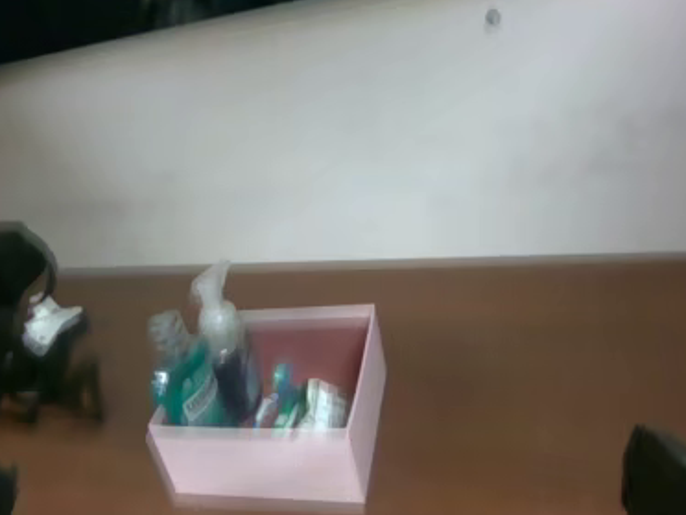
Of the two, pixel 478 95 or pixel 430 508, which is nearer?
pixel 430 508

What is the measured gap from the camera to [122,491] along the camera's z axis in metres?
0.604

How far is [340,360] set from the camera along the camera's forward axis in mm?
706

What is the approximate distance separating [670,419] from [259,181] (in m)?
0.622

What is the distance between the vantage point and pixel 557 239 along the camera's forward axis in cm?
85.2

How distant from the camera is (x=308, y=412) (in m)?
0.601

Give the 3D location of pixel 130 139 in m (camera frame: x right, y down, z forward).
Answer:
(-0.354, -0.196, 0.962)

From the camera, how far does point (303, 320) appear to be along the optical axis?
68.6 centimetres

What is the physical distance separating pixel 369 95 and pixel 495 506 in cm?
53.5

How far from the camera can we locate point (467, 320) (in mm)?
770

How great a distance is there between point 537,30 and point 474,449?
48.7 centimetres

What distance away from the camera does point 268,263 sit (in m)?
1.008

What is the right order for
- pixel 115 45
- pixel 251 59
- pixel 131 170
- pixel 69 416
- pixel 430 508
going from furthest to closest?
pixel 131 170 → pixel 115 45 → pixel 251 59 → pixel 69 416 → pixel 430 508

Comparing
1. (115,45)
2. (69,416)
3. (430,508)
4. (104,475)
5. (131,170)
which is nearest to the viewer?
(430,508)

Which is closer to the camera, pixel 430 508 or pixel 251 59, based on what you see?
pixel 430 508

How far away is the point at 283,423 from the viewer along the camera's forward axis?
2.057 ft

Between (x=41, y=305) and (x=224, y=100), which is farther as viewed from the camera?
(x=224, y=100)

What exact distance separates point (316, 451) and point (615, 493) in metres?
0.250

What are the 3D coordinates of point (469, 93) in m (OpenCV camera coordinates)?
(0.161, -0.212, 0.788)

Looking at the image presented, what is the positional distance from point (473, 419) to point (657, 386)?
7.19 inches

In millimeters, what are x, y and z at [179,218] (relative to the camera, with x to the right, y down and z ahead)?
(-283, -67, 1012)

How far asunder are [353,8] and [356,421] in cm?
52.4

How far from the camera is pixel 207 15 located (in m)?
0.871
